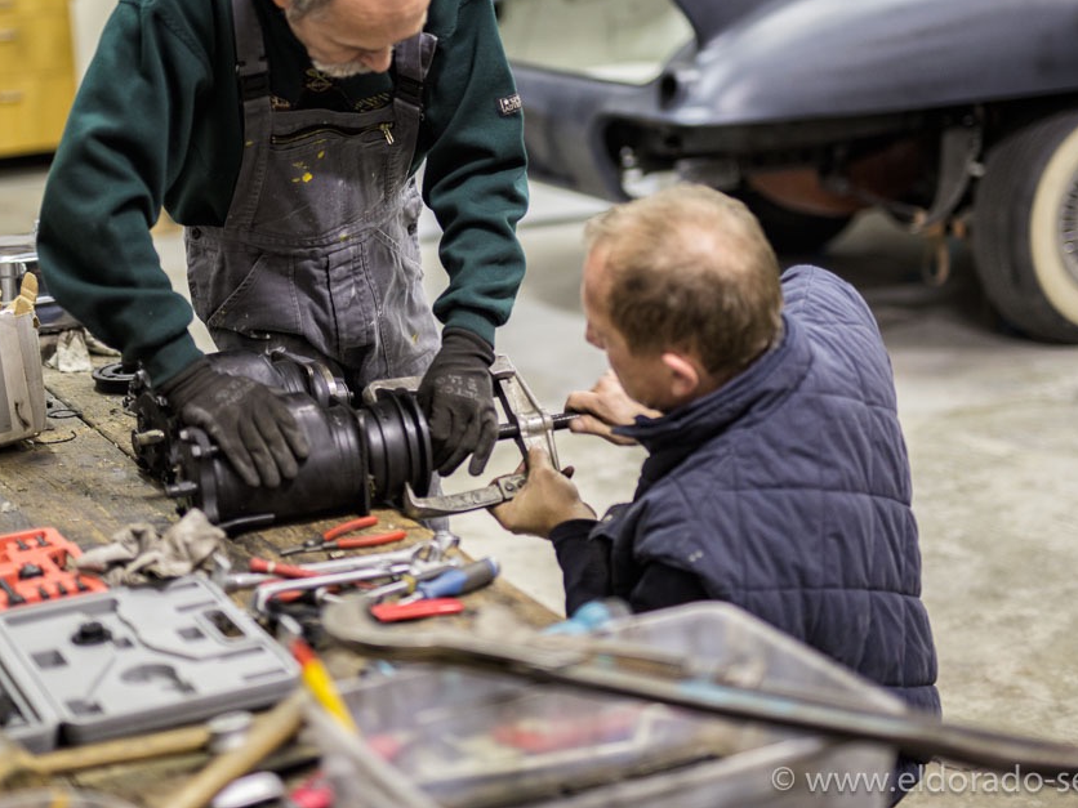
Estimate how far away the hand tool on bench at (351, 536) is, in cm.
190.7
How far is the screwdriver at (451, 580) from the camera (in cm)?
172.9
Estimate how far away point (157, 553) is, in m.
1.78
